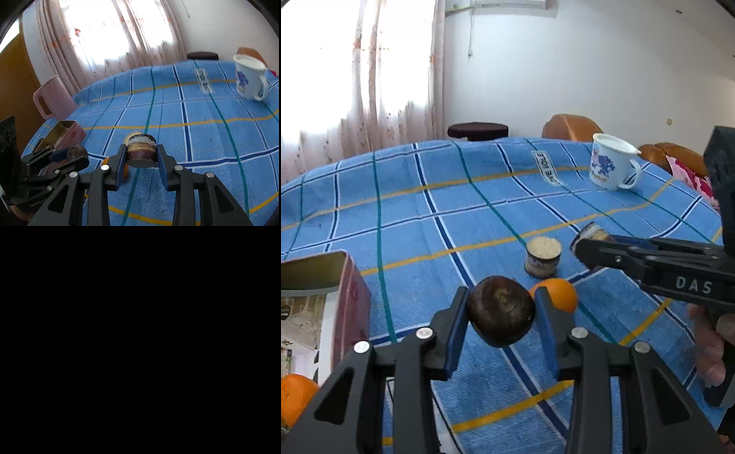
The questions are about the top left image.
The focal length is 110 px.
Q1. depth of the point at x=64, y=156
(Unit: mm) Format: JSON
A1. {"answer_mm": 134}

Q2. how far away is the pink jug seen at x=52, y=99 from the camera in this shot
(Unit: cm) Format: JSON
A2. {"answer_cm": 37.2}

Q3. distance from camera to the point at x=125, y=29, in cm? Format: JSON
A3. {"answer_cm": 96.9}

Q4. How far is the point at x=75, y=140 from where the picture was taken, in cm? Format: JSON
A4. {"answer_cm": 22.8}

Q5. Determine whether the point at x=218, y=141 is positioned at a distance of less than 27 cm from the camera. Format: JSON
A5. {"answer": true}

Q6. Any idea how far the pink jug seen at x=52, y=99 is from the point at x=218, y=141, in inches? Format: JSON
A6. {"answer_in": 23.8}

